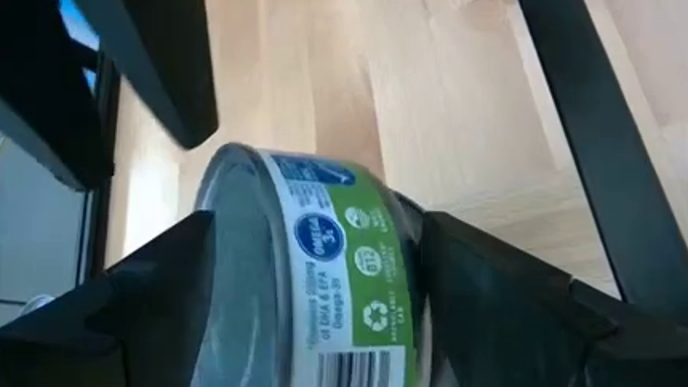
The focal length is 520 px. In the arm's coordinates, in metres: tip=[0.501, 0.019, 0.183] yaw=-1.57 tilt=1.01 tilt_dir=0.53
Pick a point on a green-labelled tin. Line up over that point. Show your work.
Green-labelled tin: pixel (340, 296)
Going straight down, the gripper lands at: (319, 239)
Error right in the picture ≈ 0.008 m
Error up in the picture ≈ -0.014 m
Picture right, in the arm's axes = (cos(yaw), sin(yaw)) = (cos(-1.57), sin(-1.57)) = (0.001, -1.000)
Picture up, in the arm's axes = (-sin(yaw), cos(yaw)) = (1.000, 0.001)
Move = error right × picture right + error up × picture up = 0.008 × (0.001, -1.000) + (-0.014) × (1.000, 0.001) = (-0.014, -0.008) m
New position = tip + move = (0.501, 0.019) + (-0.014, -0.008) = (0.487, 0.011) m
Distance to move = √((-0.014)² + (-0.008)²) = 0.016 m
Lined up to begin with (within 0.02 m)? 0.016 < 0.02, so yes
